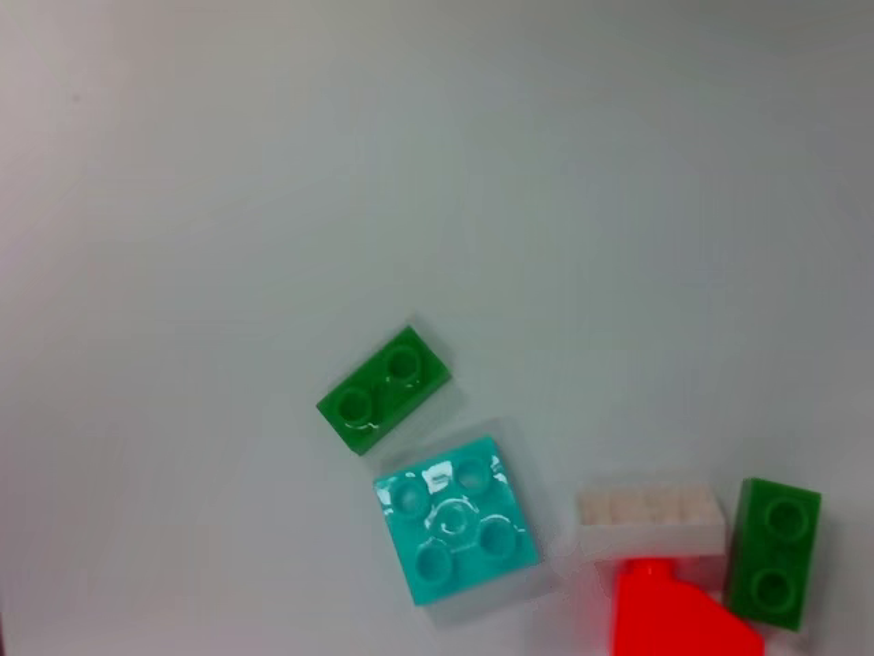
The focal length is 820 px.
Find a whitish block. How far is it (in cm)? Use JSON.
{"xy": [657, 520], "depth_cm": 19.3}
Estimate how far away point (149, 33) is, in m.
0.246
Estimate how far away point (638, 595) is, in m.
0.186
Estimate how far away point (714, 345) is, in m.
0.207
